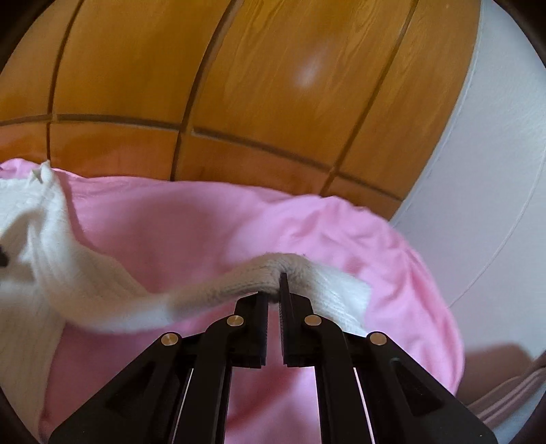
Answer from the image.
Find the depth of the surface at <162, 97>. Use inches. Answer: 11.8in
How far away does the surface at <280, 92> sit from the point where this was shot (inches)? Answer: 13.2in
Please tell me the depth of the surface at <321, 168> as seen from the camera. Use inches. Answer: 19.1in
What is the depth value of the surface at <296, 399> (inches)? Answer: 7.6in
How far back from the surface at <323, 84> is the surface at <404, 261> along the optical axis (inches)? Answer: 4.9in
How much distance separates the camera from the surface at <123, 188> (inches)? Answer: 13.2in
